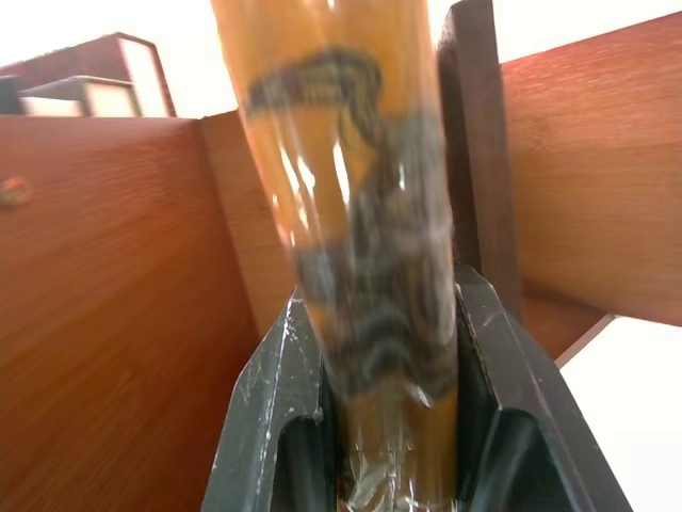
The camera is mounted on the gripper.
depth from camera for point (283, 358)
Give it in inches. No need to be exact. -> Maybe 3in.
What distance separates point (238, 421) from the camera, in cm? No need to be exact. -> Point (238, 421) sits about 6cm away.
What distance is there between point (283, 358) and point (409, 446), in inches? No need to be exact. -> Close to 1in.
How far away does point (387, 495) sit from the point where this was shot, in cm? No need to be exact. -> The depth is 7cm.
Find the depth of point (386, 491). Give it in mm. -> Maybe 65mm.
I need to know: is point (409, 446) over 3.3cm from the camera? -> Yes
